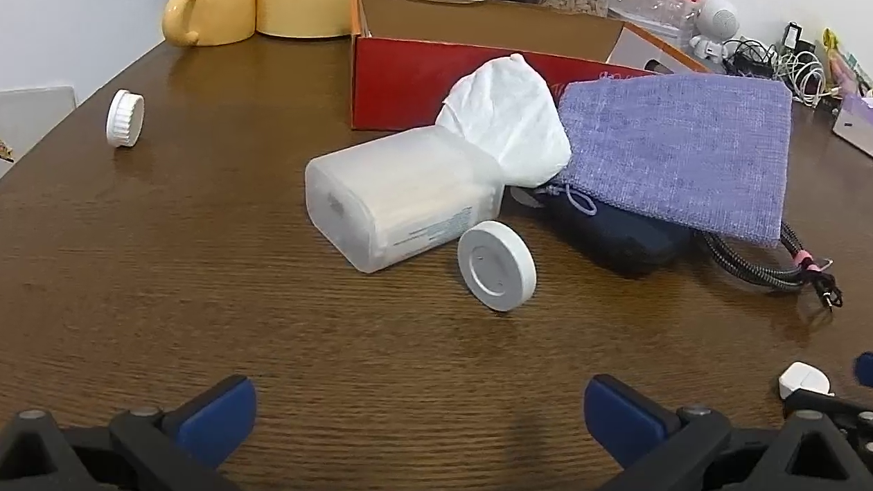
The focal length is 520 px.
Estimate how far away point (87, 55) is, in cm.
78.4
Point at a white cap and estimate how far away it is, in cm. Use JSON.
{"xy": [125, 119], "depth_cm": 30.0}
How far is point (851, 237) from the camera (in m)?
0.35
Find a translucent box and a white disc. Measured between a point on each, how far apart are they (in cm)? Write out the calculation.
Translucent box: pixel (397, 206), depth ≈ 23.9 cm
White disc: pixel (497, 275), depth ≈ 22.4 cm
Offset in the image plane ≈ 5.4 cm
Depth offset = 23.9 − 22.4 = 1.5 cm
Distance = √(offset in the image plane² + depth offset²) = √(5.4² + 1.5²) = 5.6 cm
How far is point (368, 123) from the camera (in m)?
0.37
